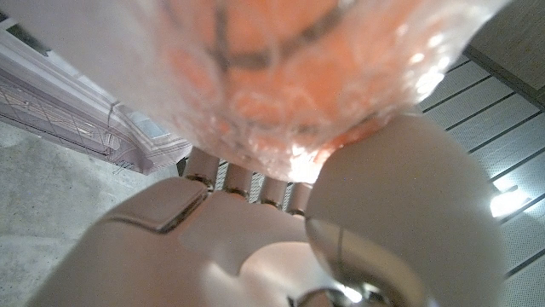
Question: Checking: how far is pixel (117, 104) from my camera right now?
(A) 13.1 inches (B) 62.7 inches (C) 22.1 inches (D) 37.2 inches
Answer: (C)

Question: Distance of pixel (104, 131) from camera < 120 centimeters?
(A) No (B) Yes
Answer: (B)

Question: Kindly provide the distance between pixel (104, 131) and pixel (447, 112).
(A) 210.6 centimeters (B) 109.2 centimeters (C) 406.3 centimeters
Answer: (A)

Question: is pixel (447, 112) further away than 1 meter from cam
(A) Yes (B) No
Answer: (A)

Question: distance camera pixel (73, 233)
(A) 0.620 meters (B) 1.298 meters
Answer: (A)

